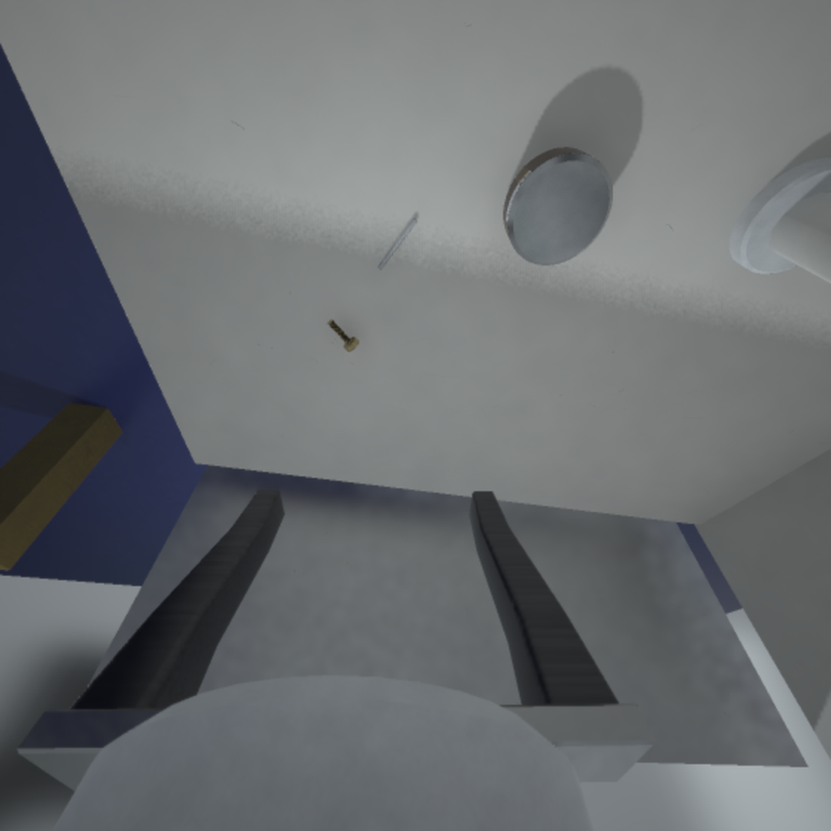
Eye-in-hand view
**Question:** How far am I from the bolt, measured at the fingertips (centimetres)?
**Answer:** 31.6 centimeters

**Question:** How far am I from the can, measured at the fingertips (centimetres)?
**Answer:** 29.1 centimeters

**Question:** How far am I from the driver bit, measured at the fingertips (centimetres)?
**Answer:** 29.3 centimeters

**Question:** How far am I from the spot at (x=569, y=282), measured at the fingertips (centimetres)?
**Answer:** 34.6 centimeters

